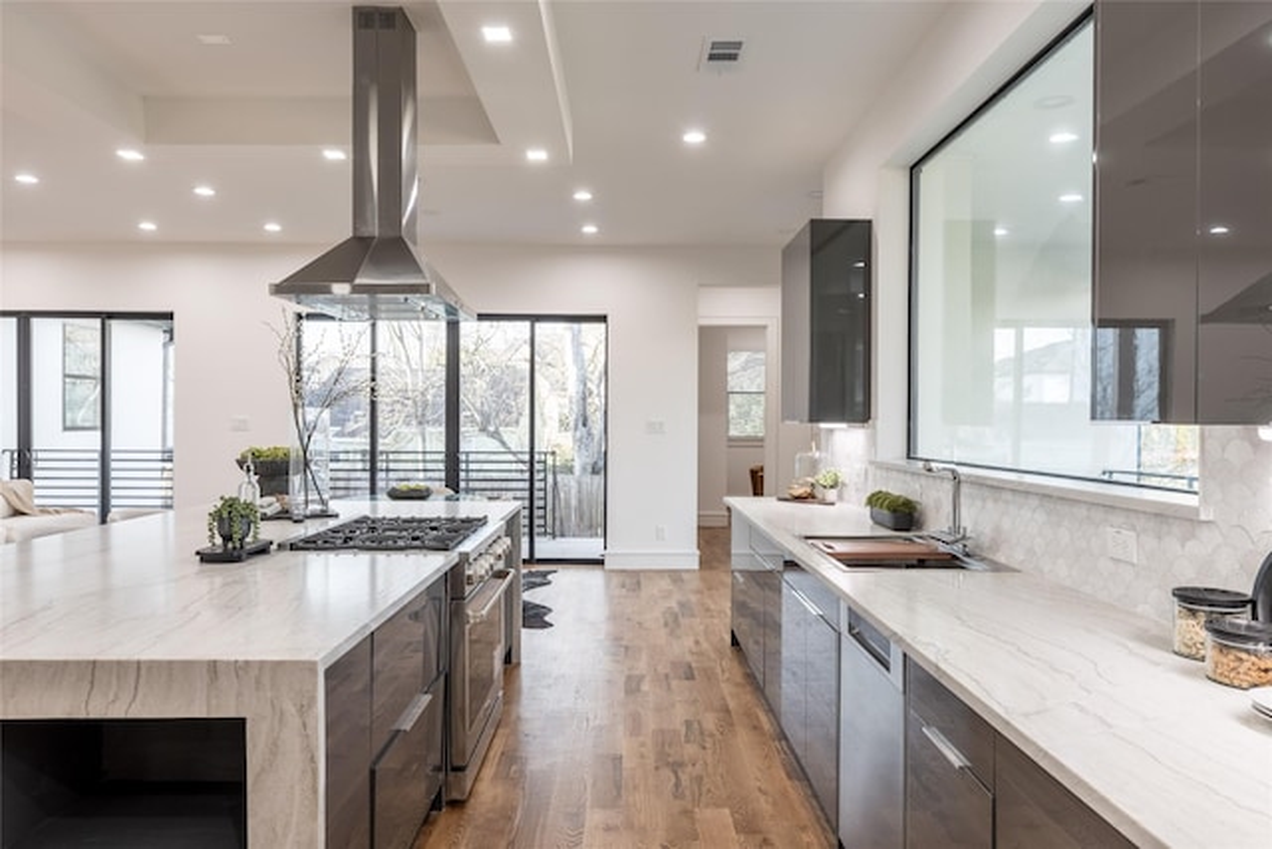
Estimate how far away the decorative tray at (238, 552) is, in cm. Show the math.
Edges: (195, 555), (273, 544)
Real size: about 24.2 cm
Size in pixels = sqrt((273 - 195)^2 + (555 - 544)^2) = 79 px
Focal length: about 730 px
Depth = focal length * real size / size in pixels = 730 * 24.2 / 79 = 223.6 cm
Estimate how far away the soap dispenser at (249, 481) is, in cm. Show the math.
Edges: (250, 456), (252, 504)
Real size: about 17.8 cm
Size in pixels = sqrt((252 - 250)^2 + (504 - 456)^2) = 48 px
Depth = focal length * real size / size in pixels = 730 * 17.8 / 48 = 270.7 cm
